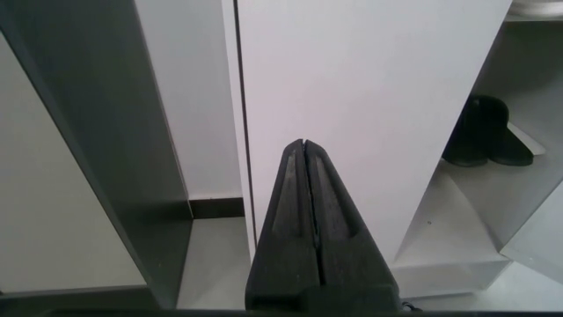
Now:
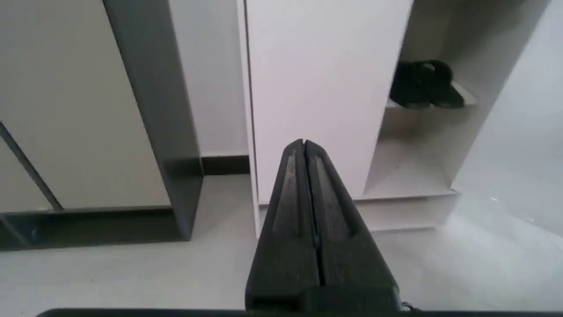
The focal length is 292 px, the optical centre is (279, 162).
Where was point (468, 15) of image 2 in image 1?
[532, 38]
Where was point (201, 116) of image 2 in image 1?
[188, 155]
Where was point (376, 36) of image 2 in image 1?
[435, 86]
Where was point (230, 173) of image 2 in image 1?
[224, 215]
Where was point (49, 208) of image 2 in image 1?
out of view
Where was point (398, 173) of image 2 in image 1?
[432, 231]
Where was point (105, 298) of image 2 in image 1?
out of view
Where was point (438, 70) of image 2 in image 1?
[490, 108]
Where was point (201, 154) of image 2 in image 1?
[189, 196]
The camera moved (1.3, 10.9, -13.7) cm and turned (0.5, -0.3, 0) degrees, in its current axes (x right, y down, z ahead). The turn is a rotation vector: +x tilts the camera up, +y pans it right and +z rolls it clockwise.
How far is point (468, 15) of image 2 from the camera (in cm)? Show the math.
In image 1: (532, 38)
Lens distortion: small
With the camera's turn undone = (532, 38) rotated by (-0.5, 0.3, 0) degrees = (534, 40)
Disparity in x = 534 - 468 = 66 px
Pixels from centre = 534 - 279 = 255 px
Depth = (focal length · move right - pixels from centre · move ahead) / disparity = (292 · 1.3 - 255 · (-13.7)) / 66 = (379.6 - (-3493.5)) / 66 = 3873.1 / 66 = 58.7 cm
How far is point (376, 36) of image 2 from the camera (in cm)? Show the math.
In image 1: (435, 86)
Lens distortion: small
With the camera's turn undone = (435, 86) rotated by (-0.5, 0.3, 0) degrees = (437, 89)
Disparity in x = 437 - 376 = 61 px
Pixels from centre = 437 - 279 = 158 px
Depth = (focal length · move right - pixels from centre · move ahead) / disparity = (292 · 1.3 - 158 · (-13.7)) / 61 = (379.6 - (-2164.6)) / 61 = 2544.2 / 61 = 41.7 cm
